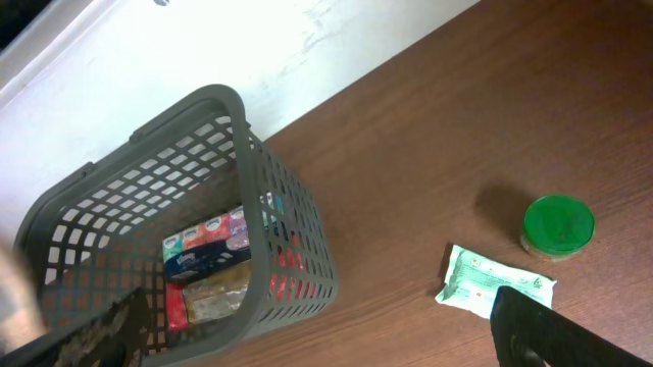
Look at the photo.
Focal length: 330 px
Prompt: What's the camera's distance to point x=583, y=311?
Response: Its depth is about 39.4 centimetres.

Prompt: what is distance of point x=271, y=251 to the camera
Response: Somewhere near 31.0 centimetres.

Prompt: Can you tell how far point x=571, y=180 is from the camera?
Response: It's 44.5 centimetres away.

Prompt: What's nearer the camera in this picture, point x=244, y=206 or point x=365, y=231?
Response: The nearer one is point x=244, y=206.

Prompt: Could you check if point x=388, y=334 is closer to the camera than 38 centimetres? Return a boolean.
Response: false

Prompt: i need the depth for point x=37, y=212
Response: About 50.6 centimetres from the camera.

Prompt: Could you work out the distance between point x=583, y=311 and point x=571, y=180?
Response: Close to 16.7 centimetres.

